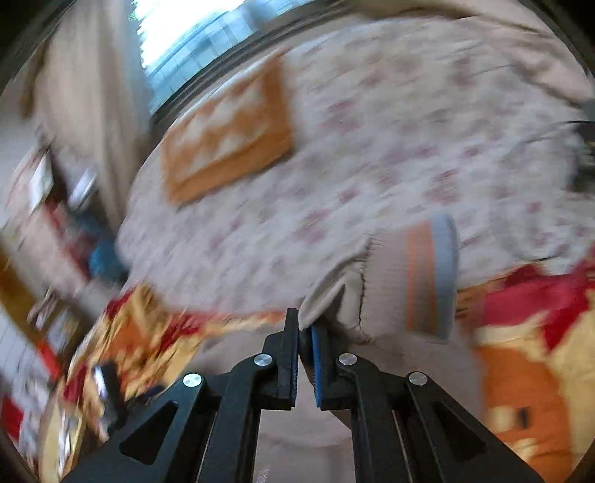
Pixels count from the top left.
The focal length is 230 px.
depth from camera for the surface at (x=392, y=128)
34.3 cm
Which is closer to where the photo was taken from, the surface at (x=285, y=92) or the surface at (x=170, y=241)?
the surface at (x=285, y=92)
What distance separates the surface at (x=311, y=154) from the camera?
40.7 cm
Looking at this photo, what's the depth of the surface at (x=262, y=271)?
47.8 cm
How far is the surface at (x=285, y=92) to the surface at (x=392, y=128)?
21.1 cm
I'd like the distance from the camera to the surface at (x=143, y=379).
45.3 cm
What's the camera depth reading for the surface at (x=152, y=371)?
46.8 cm
